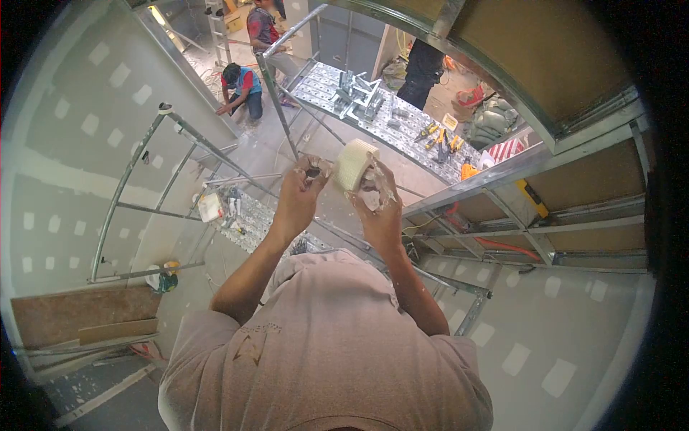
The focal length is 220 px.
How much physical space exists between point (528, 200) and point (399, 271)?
0.629 metres

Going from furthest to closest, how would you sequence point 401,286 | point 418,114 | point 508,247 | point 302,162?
point 418,114
point 508,247
point 401,286
point 302,162

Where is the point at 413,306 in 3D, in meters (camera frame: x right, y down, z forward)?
(0.181, 0.170, 0.400)

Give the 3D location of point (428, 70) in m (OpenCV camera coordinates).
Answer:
(0.881, -1.303, 1.395)

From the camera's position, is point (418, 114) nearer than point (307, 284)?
No

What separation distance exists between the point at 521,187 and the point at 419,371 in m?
0.692

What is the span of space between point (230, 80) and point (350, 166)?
6.984 ft

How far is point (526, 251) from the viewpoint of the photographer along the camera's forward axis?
80.5 cm

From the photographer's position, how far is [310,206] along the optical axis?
350mm

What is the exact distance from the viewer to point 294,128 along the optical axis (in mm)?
2264

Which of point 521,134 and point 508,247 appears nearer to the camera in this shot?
point 508,247

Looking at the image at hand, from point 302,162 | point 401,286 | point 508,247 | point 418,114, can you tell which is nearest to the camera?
point 302,162

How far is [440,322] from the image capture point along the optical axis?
39.8cm

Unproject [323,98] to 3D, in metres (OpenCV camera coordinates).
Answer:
(-0.007, -0.787, 1.243)

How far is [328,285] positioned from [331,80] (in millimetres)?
1364

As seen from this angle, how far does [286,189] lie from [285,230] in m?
0.066

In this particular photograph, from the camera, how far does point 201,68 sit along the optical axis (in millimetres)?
2272

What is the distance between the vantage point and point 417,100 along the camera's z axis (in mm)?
1820

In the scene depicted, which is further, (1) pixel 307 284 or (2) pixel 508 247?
(2) pixel 508 247

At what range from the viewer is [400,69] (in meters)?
2.077

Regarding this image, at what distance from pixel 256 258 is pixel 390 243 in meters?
0.233

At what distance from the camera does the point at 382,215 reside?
0.363 m

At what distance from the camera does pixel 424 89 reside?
5.471ft
